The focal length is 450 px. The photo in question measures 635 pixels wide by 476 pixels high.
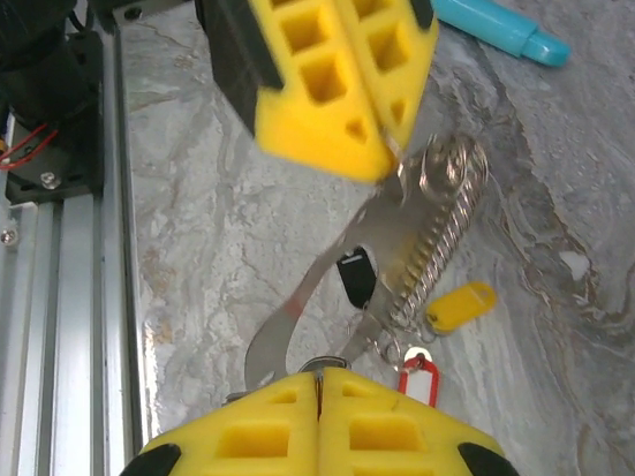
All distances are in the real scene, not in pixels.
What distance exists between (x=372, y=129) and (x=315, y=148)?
0.61 inches

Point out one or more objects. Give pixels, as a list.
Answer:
- dark key (356,273)

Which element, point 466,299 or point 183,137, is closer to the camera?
point 466,299

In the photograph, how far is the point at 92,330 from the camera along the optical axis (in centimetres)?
28.8

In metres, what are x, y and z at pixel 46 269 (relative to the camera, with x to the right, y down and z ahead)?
(-0.188, 0.022, 0.310)

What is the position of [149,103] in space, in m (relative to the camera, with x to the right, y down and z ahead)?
(-0.149, -0.119, 0.391)

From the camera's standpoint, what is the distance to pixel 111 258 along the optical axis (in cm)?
31.4

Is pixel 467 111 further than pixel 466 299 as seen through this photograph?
Yes

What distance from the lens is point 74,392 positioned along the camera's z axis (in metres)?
0.27

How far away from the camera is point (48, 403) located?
265mm

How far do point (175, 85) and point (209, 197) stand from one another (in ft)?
0.44

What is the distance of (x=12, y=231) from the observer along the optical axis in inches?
12.59

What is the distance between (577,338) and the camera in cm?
28.1

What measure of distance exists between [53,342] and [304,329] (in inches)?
6.29

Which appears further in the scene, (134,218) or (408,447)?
(134,218)

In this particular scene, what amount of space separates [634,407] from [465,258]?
0.413ft

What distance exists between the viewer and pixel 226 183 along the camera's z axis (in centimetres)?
34.5

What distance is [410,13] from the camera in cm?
11.1
